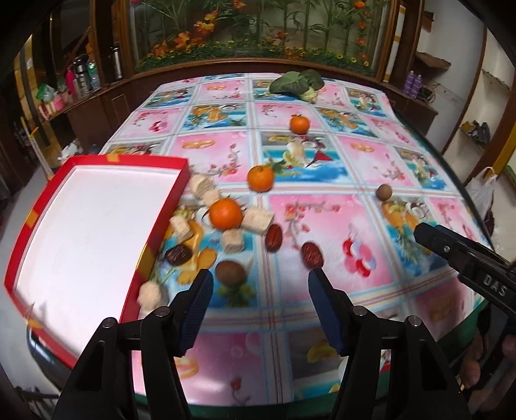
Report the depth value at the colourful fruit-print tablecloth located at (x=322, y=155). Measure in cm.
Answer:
approx. 29.1 cm
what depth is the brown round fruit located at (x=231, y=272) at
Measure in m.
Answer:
approx. 0.158 m
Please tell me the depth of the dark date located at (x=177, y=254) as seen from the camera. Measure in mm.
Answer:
approx. 168 mm
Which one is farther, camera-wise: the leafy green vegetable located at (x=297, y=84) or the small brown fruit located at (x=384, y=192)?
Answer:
the leafy green vegetable
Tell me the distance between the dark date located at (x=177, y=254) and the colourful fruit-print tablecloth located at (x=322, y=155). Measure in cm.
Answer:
approx. 25.1 cm
